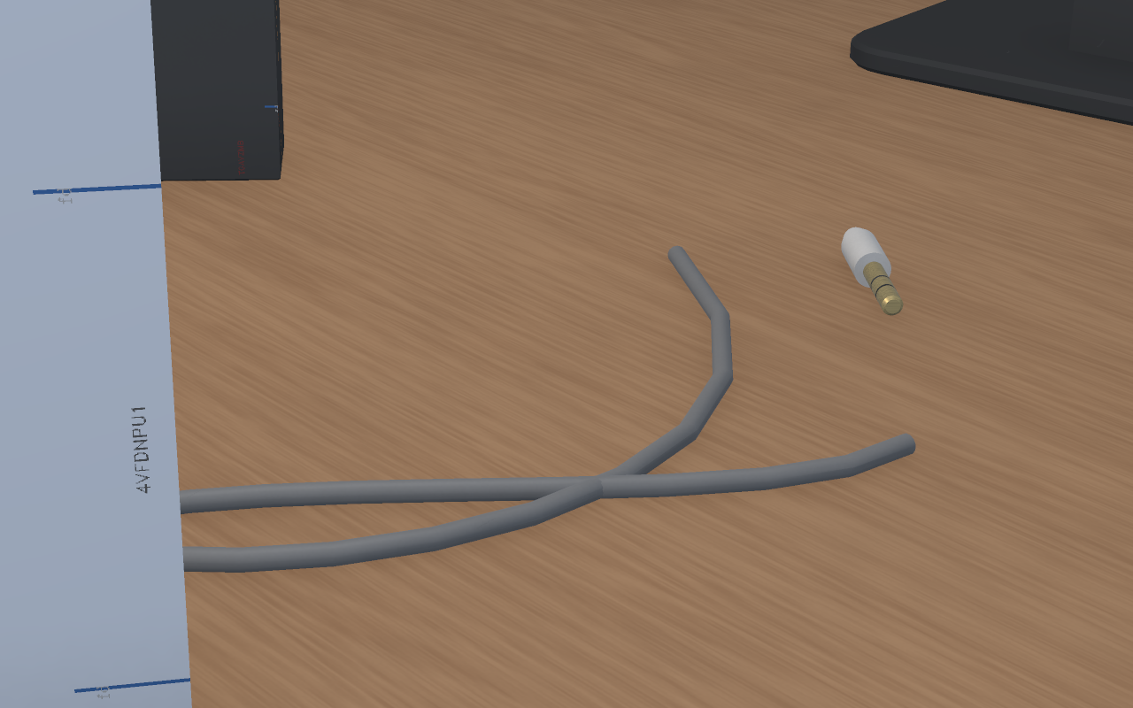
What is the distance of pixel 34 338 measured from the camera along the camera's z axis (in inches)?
14.30

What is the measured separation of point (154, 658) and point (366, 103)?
46.1 centimetres

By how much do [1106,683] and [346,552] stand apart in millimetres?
168

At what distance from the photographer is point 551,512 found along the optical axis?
19.87 inches

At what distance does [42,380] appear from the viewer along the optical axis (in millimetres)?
366

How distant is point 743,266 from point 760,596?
0.686 ft

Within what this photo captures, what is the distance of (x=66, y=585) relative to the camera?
0.38 meters

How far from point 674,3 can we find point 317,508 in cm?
52.5

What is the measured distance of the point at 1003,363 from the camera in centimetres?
60.1

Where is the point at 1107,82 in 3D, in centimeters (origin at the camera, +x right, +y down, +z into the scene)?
(21.2, -10.6, 83.6)

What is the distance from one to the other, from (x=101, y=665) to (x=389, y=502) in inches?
5.18

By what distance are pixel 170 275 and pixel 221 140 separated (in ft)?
0.30

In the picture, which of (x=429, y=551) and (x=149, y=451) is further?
(x=429, y=551)

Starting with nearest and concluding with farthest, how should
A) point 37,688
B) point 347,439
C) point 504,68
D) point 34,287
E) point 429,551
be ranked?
point 34,287 → point 37,688 → point 429,551 → point 347,439 → point 504,68

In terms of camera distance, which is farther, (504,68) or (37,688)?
(504,68)

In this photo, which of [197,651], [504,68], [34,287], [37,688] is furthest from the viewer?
[504,68]

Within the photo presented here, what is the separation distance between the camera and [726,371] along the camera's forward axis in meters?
0.58

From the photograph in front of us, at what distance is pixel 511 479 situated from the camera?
0.52 metres

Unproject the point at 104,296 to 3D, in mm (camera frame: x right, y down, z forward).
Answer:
(-79, -10, 363)

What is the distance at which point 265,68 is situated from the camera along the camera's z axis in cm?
72.2

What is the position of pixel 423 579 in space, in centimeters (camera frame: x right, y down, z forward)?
(-3.2, 5.1, 48.0)

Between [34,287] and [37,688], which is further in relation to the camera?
[37,688]

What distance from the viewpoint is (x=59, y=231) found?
14.05 inches
